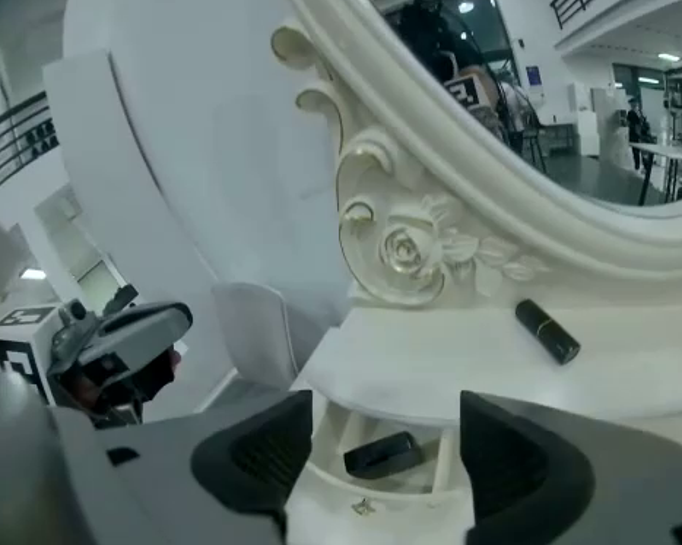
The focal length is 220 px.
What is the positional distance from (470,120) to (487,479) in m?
0.20

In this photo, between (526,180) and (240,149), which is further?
(240,149)

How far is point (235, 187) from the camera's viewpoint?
1.426 feet

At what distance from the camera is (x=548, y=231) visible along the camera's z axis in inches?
4.89

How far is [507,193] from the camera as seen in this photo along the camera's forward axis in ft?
0.42

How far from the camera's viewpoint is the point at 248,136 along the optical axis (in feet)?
1.12

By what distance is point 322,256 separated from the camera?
0.41 metres

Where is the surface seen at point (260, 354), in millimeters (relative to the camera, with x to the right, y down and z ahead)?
(-229, 222, 589)

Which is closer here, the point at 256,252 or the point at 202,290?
the point at 256,252

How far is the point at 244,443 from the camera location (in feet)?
0.16

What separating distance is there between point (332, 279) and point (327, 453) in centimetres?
29.2

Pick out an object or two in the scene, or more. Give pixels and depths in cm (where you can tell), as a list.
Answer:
- flat black makeup case (381, 453)
- ornate oval mirror (576, 63)
- black lipstick (548, 330): 13.7 cm
- drawer (364, 536)

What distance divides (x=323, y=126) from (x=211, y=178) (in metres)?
0.33

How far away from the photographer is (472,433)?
6.0cm

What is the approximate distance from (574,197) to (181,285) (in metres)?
0.94

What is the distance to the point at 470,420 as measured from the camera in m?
0.06

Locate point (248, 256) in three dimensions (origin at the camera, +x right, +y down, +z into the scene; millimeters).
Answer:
(-233, -41, 555)

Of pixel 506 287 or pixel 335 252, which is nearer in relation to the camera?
pixel 506 287
